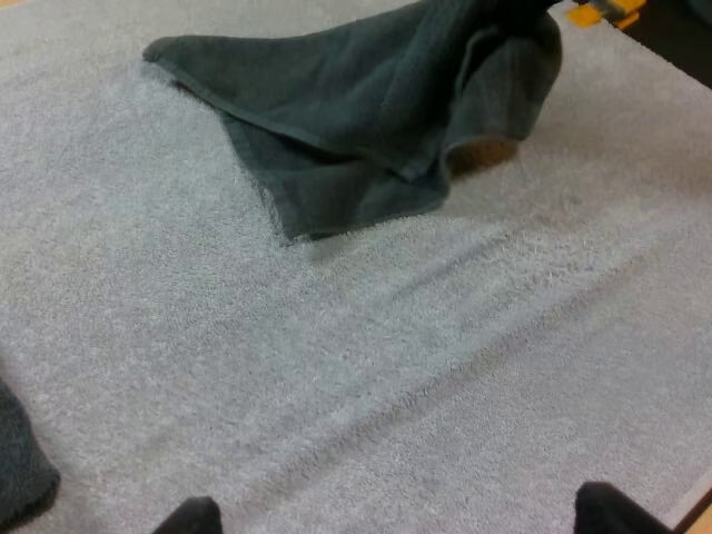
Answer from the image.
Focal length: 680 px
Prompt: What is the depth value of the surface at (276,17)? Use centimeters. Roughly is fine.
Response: 58 cm

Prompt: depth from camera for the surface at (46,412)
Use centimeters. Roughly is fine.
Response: 35 cm

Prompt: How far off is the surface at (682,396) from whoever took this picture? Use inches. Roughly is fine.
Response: 16 in

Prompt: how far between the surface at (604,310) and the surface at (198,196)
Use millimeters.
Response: 279 mm

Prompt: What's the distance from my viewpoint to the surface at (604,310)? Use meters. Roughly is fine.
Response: 0.45 m

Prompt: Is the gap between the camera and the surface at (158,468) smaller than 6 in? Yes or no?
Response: no

